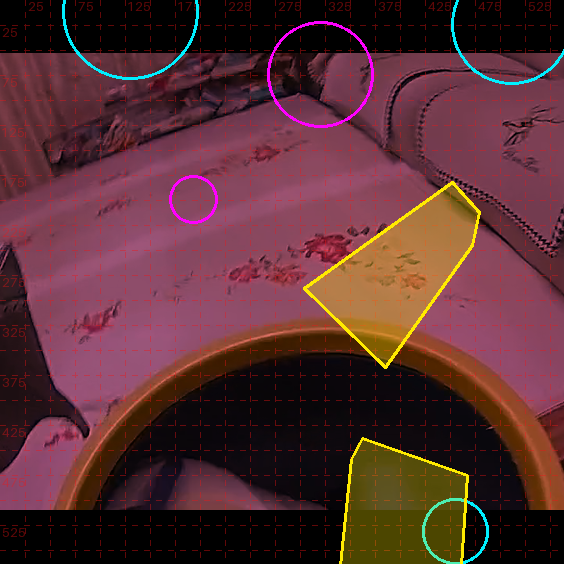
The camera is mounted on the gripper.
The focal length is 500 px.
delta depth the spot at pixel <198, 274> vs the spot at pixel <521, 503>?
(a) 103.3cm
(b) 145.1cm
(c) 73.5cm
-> (a) 103.3cm
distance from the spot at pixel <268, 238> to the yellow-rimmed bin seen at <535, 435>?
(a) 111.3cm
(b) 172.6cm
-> (a) 111.3cm
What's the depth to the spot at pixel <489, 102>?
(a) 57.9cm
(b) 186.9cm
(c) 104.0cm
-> (c) 104.0cm
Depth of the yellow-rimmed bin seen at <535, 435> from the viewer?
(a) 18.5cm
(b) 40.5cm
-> (a) 18.5cm
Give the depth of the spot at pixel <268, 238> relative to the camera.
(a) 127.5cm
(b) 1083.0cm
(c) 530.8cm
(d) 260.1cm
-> (a) 127.5cm
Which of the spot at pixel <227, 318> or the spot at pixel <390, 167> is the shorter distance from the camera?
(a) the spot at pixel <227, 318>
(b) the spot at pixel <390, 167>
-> (a) the spot at pixel <227, 318>
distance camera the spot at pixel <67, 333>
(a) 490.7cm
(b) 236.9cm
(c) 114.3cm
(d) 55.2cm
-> (c) 114.3cm
